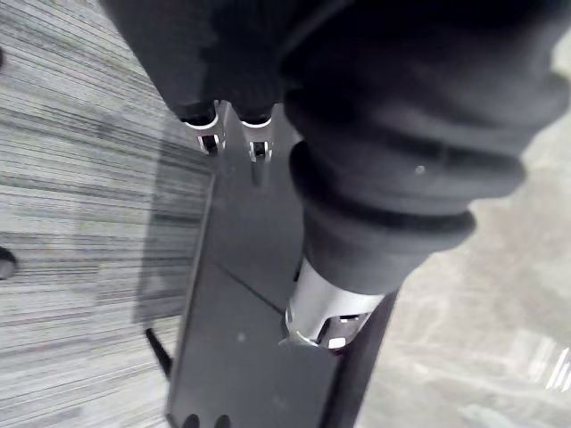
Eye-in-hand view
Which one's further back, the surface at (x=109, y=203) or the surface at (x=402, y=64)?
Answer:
surface at (x=109, y=203)
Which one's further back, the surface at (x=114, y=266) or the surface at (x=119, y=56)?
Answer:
surface at (x=114, y=266)
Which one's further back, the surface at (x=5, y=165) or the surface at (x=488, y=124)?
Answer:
surface at (x=5, y=165)
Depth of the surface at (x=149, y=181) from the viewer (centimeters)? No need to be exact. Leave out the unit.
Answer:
64
